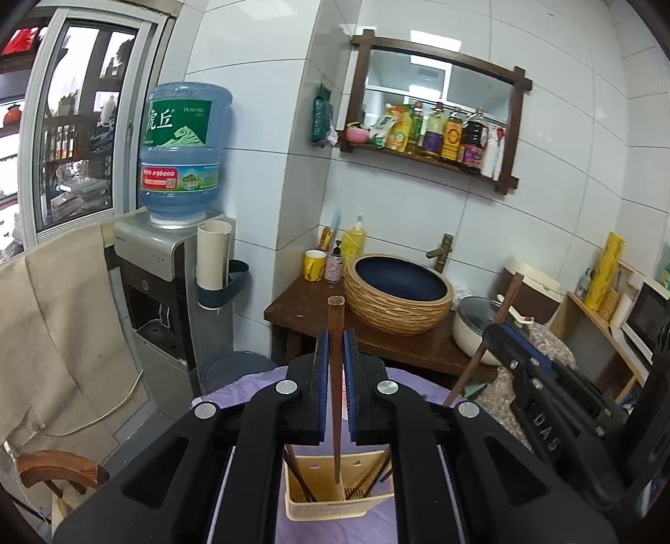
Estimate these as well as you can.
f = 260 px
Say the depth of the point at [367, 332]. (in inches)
Approximately 31.9 in
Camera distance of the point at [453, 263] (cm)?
Approximately 106.9 cm
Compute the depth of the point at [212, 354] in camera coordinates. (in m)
Approximately 0.866 m
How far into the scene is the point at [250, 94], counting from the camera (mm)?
Approximately 640 mm
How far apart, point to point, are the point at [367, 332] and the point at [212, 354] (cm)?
Approximately 56.6 cm
